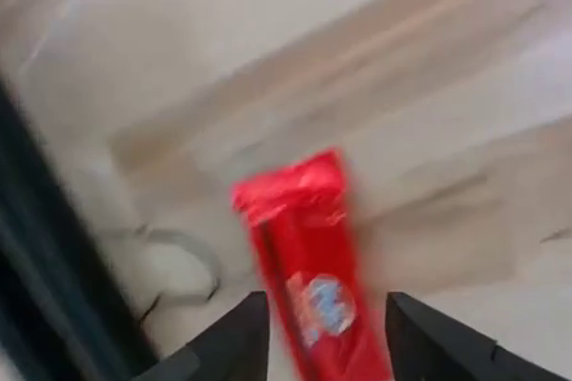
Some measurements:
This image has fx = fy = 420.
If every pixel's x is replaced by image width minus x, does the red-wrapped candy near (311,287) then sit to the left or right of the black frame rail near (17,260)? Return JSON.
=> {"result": "left"}
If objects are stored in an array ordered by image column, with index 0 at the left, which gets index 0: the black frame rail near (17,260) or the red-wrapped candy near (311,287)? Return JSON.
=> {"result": "the black frame rail"}
